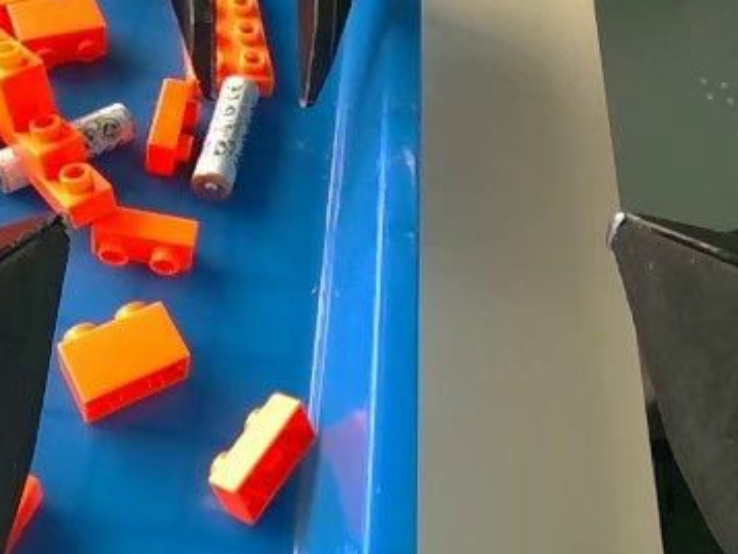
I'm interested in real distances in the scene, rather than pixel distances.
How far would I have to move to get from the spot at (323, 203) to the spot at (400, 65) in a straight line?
About 2.2 inches.

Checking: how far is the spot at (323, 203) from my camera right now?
Its depth is about 10.4 inches.

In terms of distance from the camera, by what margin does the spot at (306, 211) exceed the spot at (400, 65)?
The spot at (306, 211) sits 1.4 inches further back.

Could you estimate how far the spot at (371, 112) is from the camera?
The spot at (371, 112) sits about 9.2 inches away.

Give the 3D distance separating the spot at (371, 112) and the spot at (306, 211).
It's about 1.7 inches.

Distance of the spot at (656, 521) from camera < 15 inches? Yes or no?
Yes

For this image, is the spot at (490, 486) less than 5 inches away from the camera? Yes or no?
No

